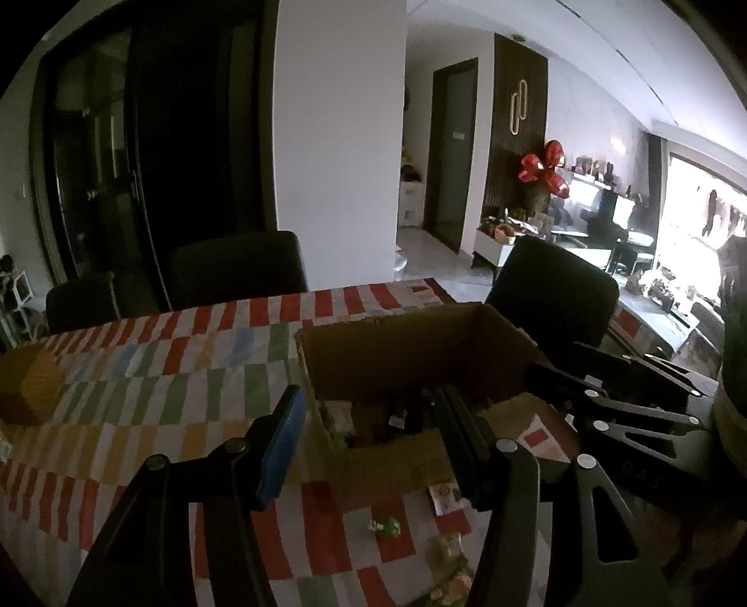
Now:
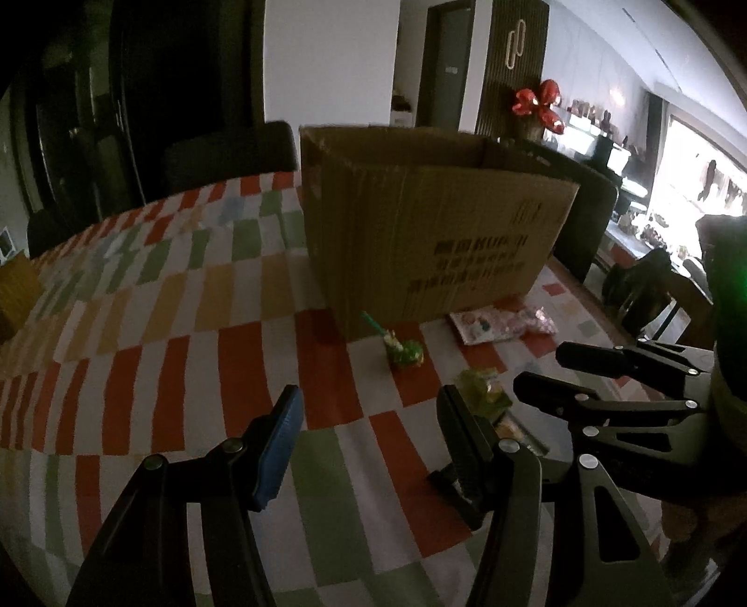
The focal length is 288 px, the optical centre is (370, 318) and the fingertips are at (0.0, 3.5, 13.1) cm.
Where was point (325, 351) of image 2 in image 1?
[324, 519]
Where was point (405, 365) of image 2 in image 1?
[385, 537]
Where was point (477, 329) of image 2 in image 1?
[450, 500]
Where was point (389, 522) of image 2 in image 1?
out of view
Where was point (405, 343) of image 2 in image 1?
[386, 522]
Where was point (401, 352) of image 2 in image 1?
[381, 530]
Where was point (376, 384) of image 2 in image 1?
[363, 546]
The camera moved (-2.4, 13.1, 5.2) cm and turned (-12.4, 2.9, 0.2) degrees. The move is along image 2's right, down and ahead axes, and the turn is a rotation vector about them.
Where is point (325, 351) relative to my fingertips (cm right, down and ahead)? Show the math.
Match in image 1: (324, 519)
Lens distortion: too large to triangulate
Depth by eye ≈ 24.0 cm
Right of the camera = (x - centre x) * depth / focal length = (325 - 370) * 24.0 / 288 = -3.8 cm
Down from the camera = (y - centre y) * depth / focal length = (351 - 318) * 24.0 / 288 = 2.8 cm
Offset = (right, down, depth) - fingertips = (-3.8, 2.8, 24.0) - (0.0, 3.5, 13.1) = (-3.8, -0.7, 10.9) cm
Would closing now pinch that exact spot? no
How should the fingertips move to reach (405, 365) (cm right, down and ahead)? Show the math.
Match in image 1: (385, 537)
Lens distortion: too large to triangulate
Depth by eye ≈ 22.0 cm
Right of the camera = (x - centre x) * depth / focal length = (405 - 370) * 22.0 / 288 = 2.7 cm
Down from the camera = (y - centre y) * depth / focal length = (365 - 318) * 22.0 / 288 = 3.6 cm
Offset = (right, down, depth) - fingertips = (2.7, 3.6, 22.0) - (0.0, 3.5, 13.1) = (2.7, 0.1, 8.9) cm
Would closing now pinch that exact spot? no
